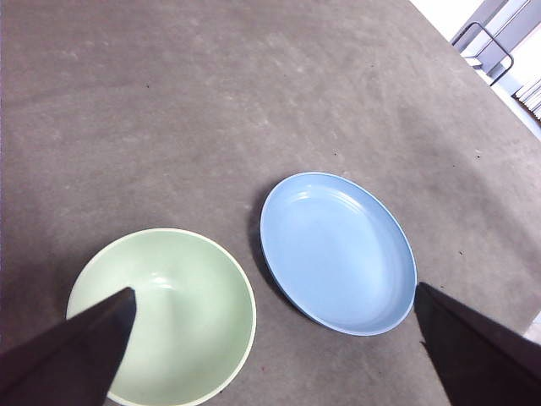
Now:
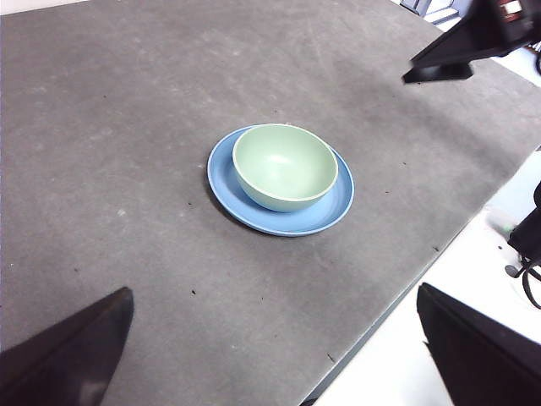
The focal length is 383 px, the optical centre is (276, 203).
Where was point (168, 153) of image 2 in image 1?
[212, 181]
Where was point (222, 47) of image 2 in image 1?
[286, 58]
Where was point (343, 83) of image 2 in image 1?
[406, 136]
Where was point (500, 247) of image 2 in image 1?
out of view
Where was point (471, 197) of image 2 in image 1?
[521, 310]
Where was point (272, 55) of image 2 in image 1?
[337, 82]
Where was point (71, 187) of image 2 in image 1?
[88, 203]
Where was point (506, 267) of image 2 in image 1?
out of view
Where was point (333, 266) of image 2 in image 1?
[381, 378]
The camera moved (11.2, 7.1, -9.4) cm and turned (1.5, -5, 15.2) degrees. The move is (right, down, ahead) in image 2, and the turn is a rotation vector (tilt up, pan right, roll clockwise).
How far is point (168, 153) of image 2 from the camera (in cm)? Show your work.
Match in image 1: (212, 181)
Lens distortion: small
Without the rotation = (212, 181) rotated by (-1.5, 5, -15.2) degrees = (243, 204)
Disparity in x = 243 − 168 = 75 px
Pixels from centre = 243 − 276 = -33 px
Depth = (focal length × move right − pixels from centre × move ahead) / disparity = (383 × 11.2 − (-33) × (-9.4)) / 75 = (4289.6 − 310.2) / 75 = 3979.4 / 75 = 53.1 cm
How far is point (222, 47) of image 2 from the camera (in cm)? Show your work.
Match in image 1: (286, 58)
Lens distortion: small
Without the rotation = (286, 58) rotated by (-1.5, 5, -15.2) degrees = (282, 67)
Disparity in x = 282 − 222 = 60 px
Pixels from centre = 282 − 276 = 6 px
Depth = (focal length × move right − pixels from centre × move ahead) / disparity = (383 × 11.2 − 6 × (-9.4)) / 60 = (4289.6 − (-56.4)) / 60 = 4346 / 60 = 72.4 cm
